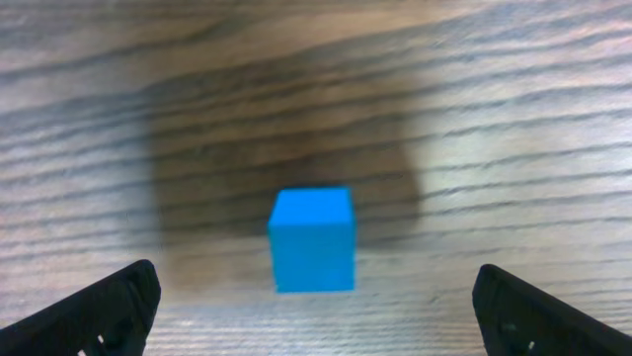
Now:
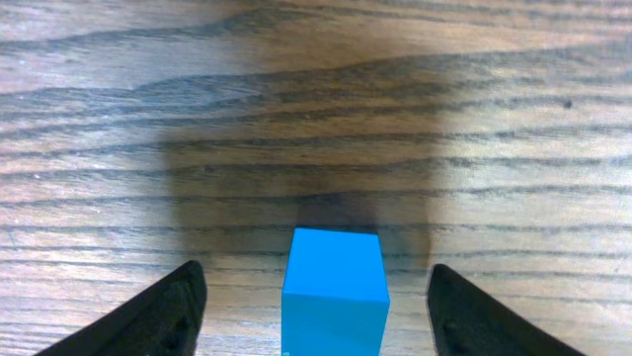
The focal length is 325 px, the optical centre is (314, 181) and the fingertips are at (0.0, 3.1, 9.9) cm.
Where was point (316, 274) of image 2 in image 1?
[298, 214]
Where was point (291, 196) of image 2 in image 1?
[274, 162]
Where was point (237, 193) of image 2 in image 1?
[230, 166]
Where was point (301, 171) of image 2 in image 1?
[278, 140]
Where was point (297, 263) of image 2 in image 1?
[282, 208]
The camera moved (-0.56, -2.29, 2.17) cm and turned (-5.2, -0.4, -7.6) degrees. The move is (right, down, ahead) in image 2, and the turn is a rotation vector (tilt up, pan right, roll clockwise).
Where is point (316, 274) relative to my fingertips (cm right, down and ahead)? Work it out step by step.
Match in image 1: (298, 214)
Lens distortion: small
Without the rotation = (298, 214) rotated by (5.2, 0.4, 7.6) degrees = (298, 182)
Shift in y = 182 − 274 = -92 px
Pixels from centre = 182 − 181 = 1 px
Depth = (focal length × move down − pixels from centre × move ahead) ÷ shift = (325 × (-2.29) − 1 × 2.17) ÷ (-92) = (-744.25 − 2.17) ÷ (-92) = -746.42 ÷ (-92) = 8.1 cm
Right of the camera = (x − centre x) × depth ÷ focal length = (316 − 314) × 8.1 ÷ 325 = 0.0 cm
Down from the camera = (y − centre y) × depth ÷ focal length = (274 − 181) × 8.1 ÷ 325 = 2.3 cm
Offset = (right, down, depth) − fingertips = (0.0, 2.3, 8.1) − (0.0, 3.1, 9.9) = (0.0, -0.8, -1.8) cm
Would closing now pinch that exact spot? maybe
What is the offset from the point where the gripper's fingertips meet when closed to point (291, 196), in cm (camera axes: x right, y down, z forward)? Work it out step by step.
Match in image 1: (274, 162)
Lens distortion: small
Without the rotation = (274, 162) rotated by (5.2, 0.4, 7.6) degrees = (281, 127)
Shift in y = 127 − 196 = -69 px
Pixels from centre = 127 − 181 = -54 px
Depth = (focal length × move down − pixels from centre × move ahead) ÷ shift = (325 × (-2.29) − (-54) × 2.17) ÷ (-69) = (-744.25 − (-117.18)) ÷ (-69) = -627.07 ÷ (-69) = 9.1 cm
Right of the camera = (x − centre x) × depth ÷ focal length = (291 − 314) × 9.1 ÷ 325 = -0.6 cm
Down from the camera = (y − centre y) × depth ÷ focal length = (196 − 181) × 9.1 ÷ 325 = 0.4 cm
Offset = (right, down, depth) − fingertips = (-0.6, 0.4, 9.1) − (0.0, 3.1, 9.9) = (-0.6, -2.7, -0.8) cm
Would closing now pinch that exact spot? no
